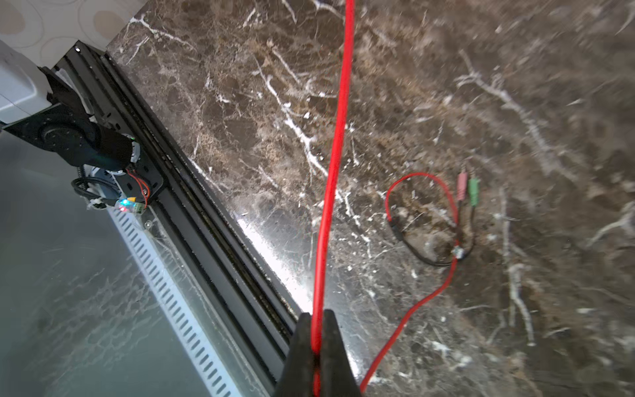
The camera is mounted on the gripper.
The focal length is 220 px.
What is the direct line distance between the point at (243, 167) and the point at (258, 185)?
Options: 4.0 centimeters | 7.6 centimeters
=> 4.0 centimeters
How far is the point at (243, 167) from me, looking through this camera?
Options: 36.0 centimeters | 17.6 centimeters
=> 36.0 centimeters
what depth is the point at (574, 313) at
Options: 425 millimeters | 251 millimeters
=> 251 millimeters
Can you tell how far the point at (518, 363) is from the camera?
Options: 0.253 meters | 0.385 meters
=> 0.253 meters
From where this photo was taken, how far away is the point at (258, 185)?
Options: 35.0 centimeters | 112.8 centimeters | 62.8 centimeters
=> 35.0 centimeters
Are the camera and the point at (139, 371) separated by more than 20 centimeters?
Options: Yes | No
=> Yes
